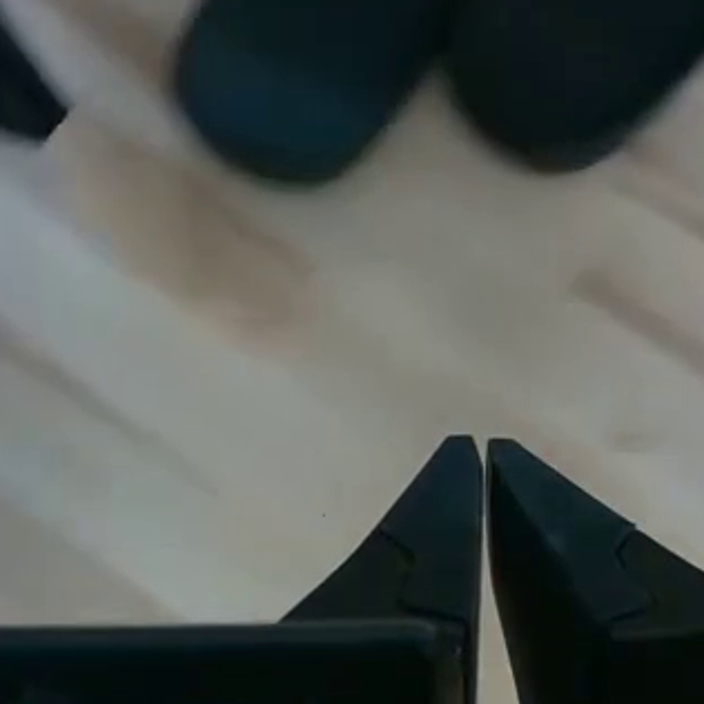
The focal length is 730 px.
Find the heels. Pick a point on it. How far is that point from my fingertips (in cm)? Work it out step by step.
Where the fingertips would meet: pixel (499, 468), depth: about 10.9 cm
Heels: pixel (386, 36), depth: about 26.7 cm
Forward = object depth - fingertip depth = 26.7 - 10.9 = 15.8 cm
Right of the fingertips: about -2.6 cm
Down from the fingertips: about -13.2 cm
Straight-line distance = sqrt(forward^2 + right^2 + down^2) = sqrt(15.8^2 + (-2.6)^2 + (-13.2)^2) = 20.8 cm
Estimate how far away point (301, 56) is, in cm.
26.7
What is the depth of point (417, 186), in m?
0.273
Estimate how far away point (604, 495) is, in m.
0.257
